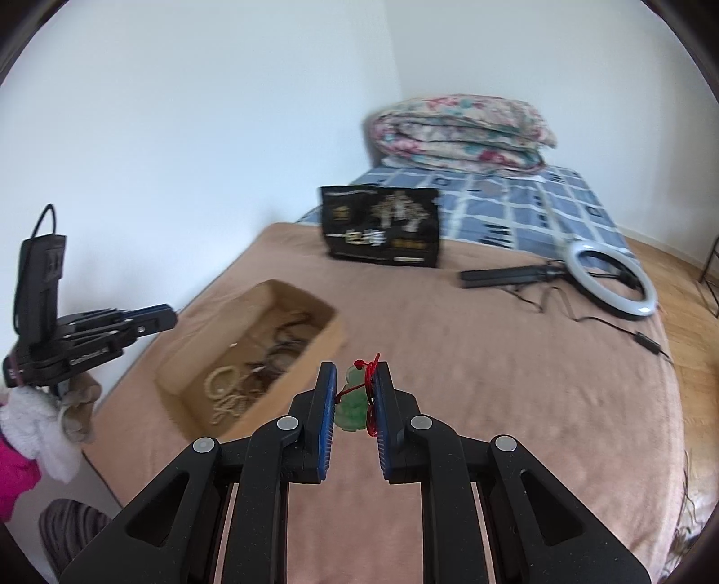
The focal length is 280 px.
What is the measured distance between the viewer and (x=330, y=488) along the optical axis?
0.812 ft

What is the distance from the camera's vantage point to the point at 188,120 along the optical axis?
1.382 ft

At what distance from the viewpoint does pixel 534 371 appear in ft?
1.010

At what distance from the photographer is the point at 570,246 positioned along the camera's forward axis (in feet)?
1.521

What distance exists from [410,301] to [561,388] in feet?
0.905

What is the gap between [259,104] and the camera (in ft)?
1.861

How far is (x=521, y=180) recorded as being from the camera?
0.863 meters

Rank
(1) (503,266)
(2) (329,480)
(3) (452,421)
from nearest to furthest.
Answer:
(2) (329,480)
(3) (452,421)
(1) (503,266)

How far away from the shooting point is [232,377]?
14.72 inches

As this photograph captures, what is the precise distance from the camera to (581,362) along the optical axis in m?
0.293

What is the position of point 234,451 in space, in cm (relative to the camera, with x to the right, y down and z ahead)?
(-3.6, 4.5, 6.8)

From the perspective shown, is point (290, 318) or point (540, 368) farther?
point (290, 318)

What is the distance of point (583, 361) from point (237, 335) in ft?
1.801

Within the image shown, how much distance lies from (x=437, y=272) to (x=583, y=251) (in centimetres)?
37.0

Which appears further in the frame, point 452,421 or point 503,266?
point 503,266

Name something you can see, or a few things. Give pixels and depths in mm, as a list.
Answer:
- green jade pendant (352, 402): 109 mm

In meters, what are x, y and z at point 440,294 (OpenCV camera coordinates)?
(0.147, -0.008, 0.453)

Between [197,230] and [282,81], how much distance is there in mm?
500
